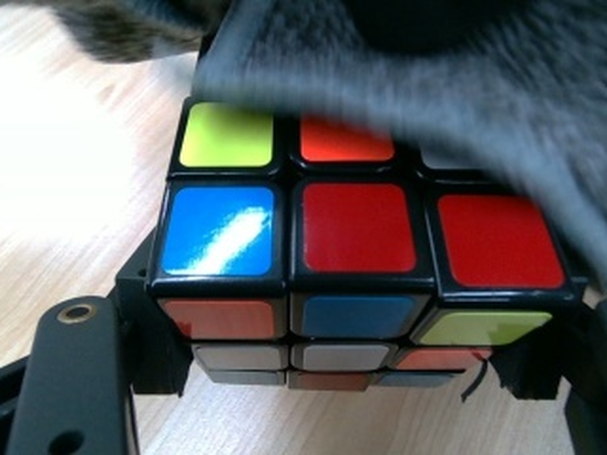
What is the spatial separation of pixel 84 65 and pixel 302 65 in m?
0.28

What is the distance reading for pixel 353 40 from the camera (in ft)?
0.21

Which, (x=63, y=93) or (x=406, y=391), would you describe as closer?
(x=406, y=391)

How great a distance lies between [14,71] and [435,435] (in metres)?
0.34

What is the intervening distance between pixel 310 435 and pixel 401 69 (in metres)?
0.12

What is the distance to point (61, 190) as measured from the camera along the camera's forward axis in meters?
0.21

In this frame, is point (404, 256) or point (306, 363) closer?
point (404, 256)

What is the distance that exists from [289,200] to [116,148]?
20.0cm

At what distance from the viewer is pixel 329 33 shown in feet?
0.21

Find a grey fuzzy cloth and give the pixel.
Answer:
(475, 86)

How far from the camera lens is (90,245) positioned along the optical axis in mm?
189

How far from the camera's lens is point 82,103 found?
0.25 metres

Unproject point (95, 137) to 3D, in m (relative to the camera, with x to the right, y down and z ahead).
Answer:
(-0.120, -0.052, 0.232)

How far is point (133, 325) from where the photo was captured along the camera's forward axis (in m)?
0.07

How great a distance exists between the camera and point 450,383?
13.8 centimetres

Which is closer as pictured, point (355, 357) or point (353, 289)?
point (353, 289)

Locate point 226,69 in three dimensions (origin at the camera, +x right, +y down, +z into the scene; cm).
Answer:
(-1.2, -2.4, 6.1)

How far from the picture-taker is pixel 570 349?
70 mm
